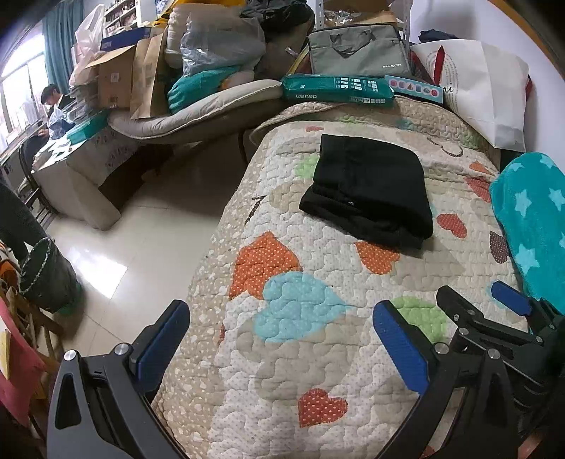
**Looking at this photo, what's the depth of the black folded pants in cm?**
26.0 cm

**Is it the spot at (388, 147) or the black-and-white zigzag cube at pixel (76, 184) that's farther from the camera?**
No black-and-white zigzag cube in view, so I can't say.

**For the heart-patterned quilt at pixel (299, 353) and the spot at (115, 327), which is farther from the camera?**
The spot at (115, 327)

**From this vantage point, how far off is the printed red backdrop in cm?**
There isn't a printed red backdrop in this view.

